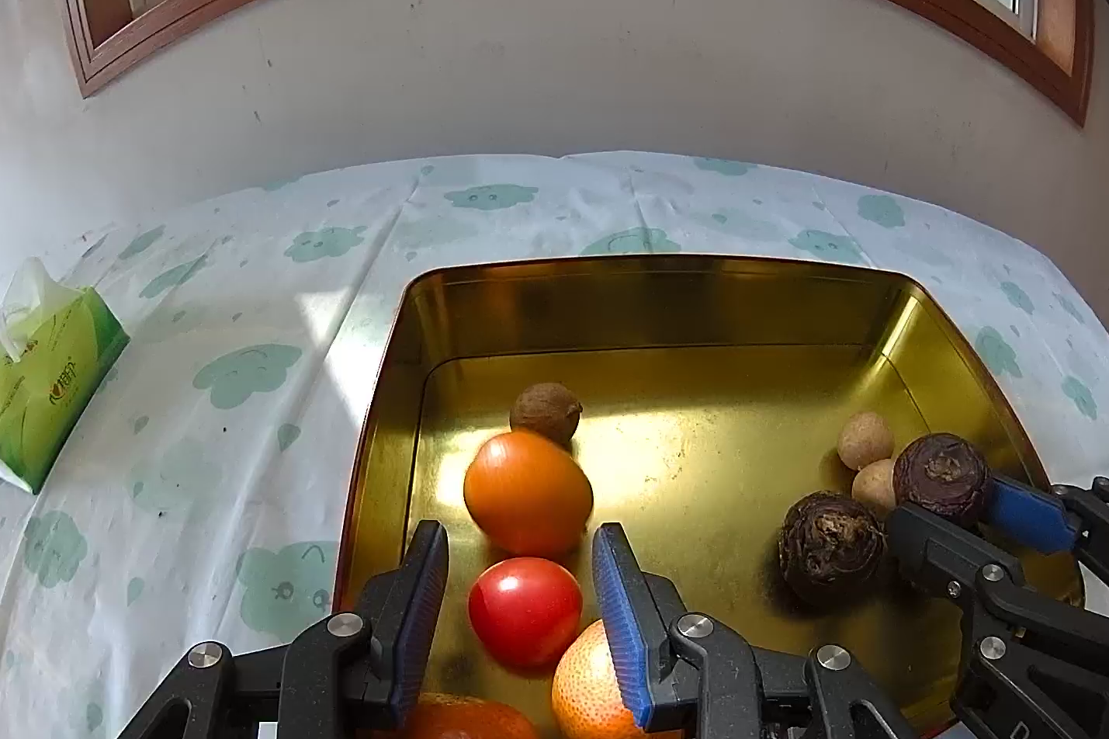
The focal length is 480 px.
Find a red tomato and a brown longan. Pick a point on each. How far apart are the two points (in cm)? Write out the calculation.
Red tomato: pixel (526, 609), depth ≈ 11.6 cm
Brown longan: pixel (545, 412), depth ≈ 16.5 cm
Gap in the image plane ≈ 5.1 cm
Depth gap = 16.5 − 11.6 = 4.9 cm
Distance = √(gap in the image plane² + depth gap²) = √(5.1² + 4.9²) = 7.1 cm
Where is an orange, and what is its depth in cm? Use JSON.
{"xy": [526, 494], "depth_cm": 12.8}
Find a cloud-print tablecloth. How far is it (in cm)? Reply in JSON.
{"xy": [188, 442], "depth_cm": 19.5}
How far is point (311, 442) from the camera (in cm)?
19.1
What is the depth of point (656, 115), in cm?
43.8
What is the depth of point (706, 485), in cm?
16.6
